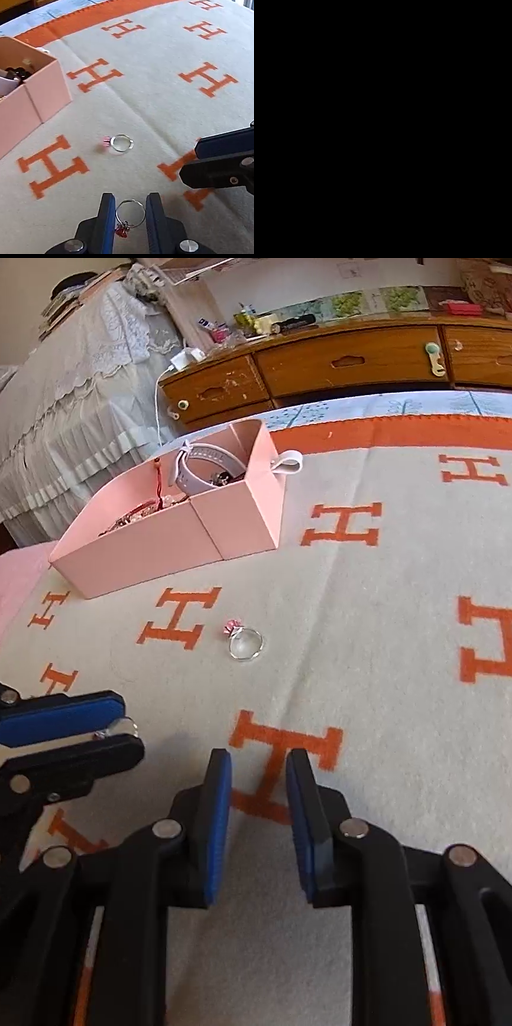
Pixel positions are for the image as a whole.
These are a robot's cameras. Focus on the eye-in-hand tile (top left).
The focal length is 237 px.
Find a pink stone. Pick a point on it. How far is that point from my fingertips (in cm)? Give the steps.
Where the fingertips would meet: at (125, 203), depth ≈ 13.1 cm
Pink stone: at (119, 142), depth ≈ 18.8 cm
Ahead = object depth - fingertip depth = 18.8 - 13.1 = 5.7 cm
Right of the fingertips ≈ -0.5 cm
Down from the fingertips ≈ -3.4 cm
Total distance = √(ahead² + right² + down²) = √(5.7² + (-0.5)² + (-3.4)²) = 6.7 cm
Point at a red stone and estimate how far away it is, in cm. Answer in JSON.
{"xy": [129, 216], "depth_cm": 15.2}
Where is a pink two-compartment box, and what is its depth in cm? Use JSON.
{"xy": [0, 135], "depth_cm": 17.5}
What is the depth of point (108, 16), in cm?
33.1
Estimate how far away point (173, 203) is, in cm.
15.5
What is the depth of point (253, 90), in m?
0.214
